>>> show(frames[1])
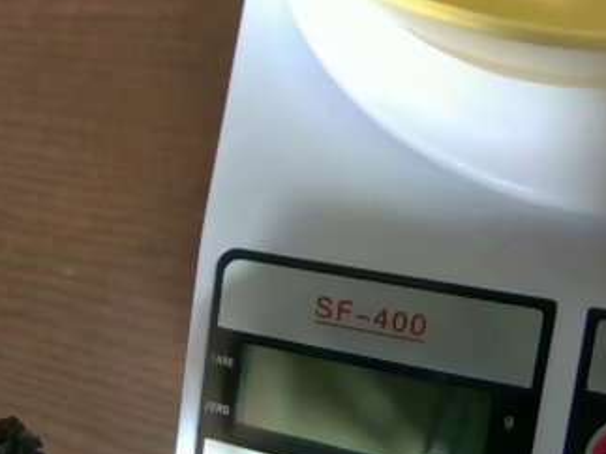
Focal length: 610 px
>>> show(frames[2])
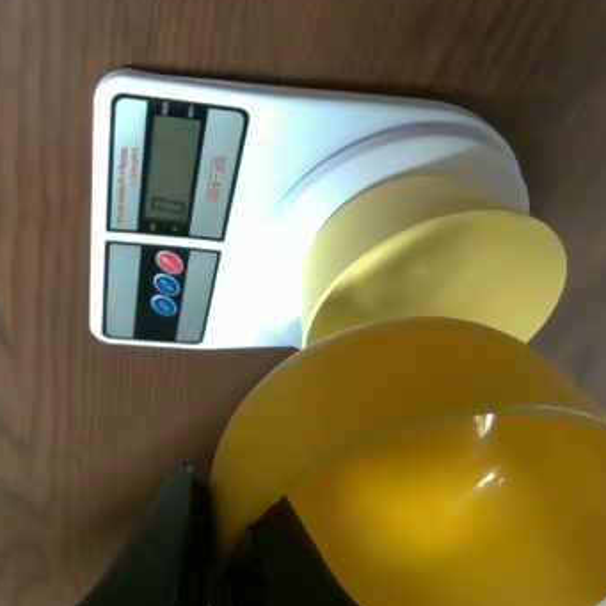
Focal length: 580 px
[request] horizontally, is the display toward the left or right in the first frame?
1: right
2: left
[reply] 1
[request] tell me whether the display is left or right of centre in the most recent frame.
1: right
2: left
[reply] 2
